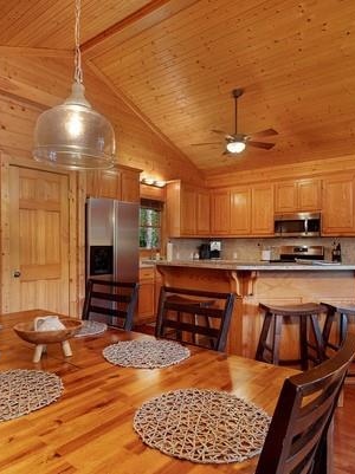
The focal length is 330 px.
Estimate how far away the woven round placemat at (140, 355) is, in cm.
146.9
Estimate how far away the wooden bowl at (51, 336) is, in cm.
135.1
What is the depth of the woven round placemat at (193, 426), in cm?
88.9
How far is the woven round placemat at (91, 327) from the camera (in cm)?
188.4
